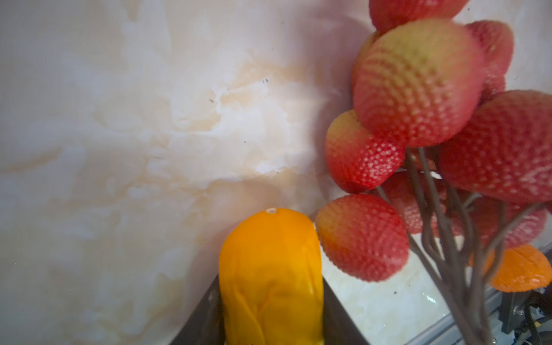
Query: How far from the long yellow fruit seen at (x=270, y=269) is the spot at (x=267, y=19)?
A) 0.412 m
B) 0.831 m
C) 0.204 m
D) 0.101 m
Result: D
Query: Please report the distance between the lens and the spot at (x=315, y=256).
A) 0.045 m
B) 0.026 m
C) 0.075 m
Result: C
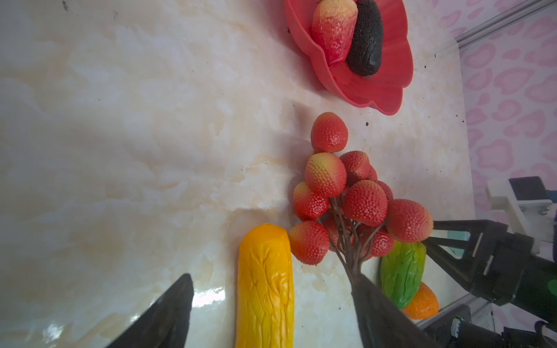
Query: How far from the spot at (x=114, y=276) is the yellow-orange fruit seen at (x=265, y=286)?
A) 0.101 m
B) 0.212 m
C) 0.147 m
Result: A
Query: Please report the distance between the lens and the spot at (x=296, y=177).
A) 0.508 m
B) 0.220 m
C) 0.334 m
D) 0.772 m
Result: B
